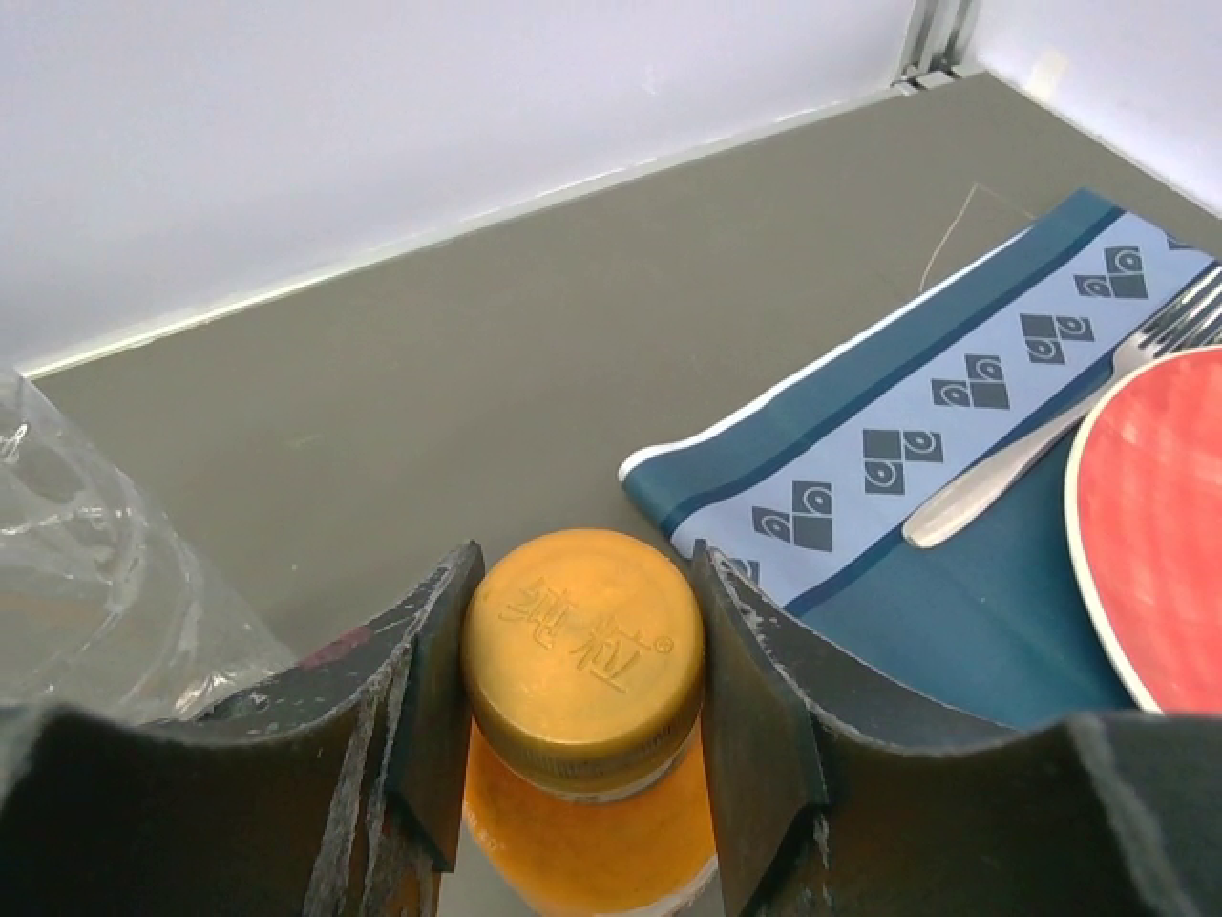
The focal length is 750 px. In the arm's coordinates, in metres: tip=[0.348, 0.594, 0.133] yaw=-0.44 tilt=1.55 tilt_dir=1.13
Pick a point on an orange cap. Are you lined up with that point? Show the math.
Orange cap: pixel (583, 650)
Spot straight below the gripper: (598, 743)
Offset right in the picture ≈ -0.001 m
Offset up in the picture ≈ -0.031 m (measured parallel to the ground, though from here the point appears above the landing spot)
Picture right, in the arm's axes = (cos(yaw), sin(yaw)) = (cos(-0.44), sin(-0.44)) = (0.905, -0.426)
Picture up, in the arm's axes = (-sin(yaw), cos(yaw)) = (0.426, 0.905)
Move = offset right × picture right + offset up × picture up = -0.001 × (0.905, -0.426) + (-0.031) × (0.426, 0.905) = (-0.014, -0.028) m
New position = tip + move = (0.348, 0.594) + (-0.014, -0.028) = (0.334, 0.566) m
Length of the move = √((-0.014)² + (-0.028)²) = 0.031 m
Lined up (within 0.02 m)? 0.031 ≥ 0.02, so no
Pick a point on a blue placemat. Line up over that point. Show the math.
Blue placemat: pixel (917, 497)
Spot straight below the gripper: (598, 743)
Offset right in the picture ≈ 0.119 m
Offset up in the picture ≈ 0.087 m
Picture right, in the arm's axes = (cos(yaw), sin(yaw)) = (cos(-0.44), sin(-0.44)) = (0.905, -0.426)
Picture up, in the arm's axes = (-sin(yaw), cos(yaw)) = (0.426, 0.905)
Move = offset right × picture right + offset up × picture up = 0.119 × (0.905, -0.426) + 0.087 × (0.426, 0.905) = (0.145, 0.028) m
New position = tip + move = (0.348, 0.594) + (0.145, 0.028) = (0.493, 0.622) m
Length of the move = √(0.145² + 0.028²) = 0.148 m
Lined up before the move (within 0.02 m)? 0.148 ≥ 0.02, so no
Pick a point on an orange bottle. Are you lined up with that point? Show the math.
Orange bottle: pixel (573, 851)
Spot straight below the gripper: (598, 743)
Offset right in the picture ≈ -0.003 m
Offset up in the picture ≈ -0.052 m
Picture right, in the arm's axes = (cos(yaw), sin(yaw)) = (cos(-0.44), sin(-0.44)) = (0.905, -0.426)
Picture up, in the arm's axes = (-sin(yaw), cos(yaw)) = (0.426, 0.905)
Move = offset right × picture right + offset up × picture up = -0.003 × (0.905, -0.426) + (-0.052) × (0.426, 0.905) = (-0.025, -0.046) m
New position = tip + move = (0.348, 0.594) + (-0.025, -0.046) = (0.323, 0.548) m
Length of the move = √((-0.025)² + (-0.046)²) = 0.052 m
Lined up (within 0.02 m)? 0.052 ≥ 0.02, so no
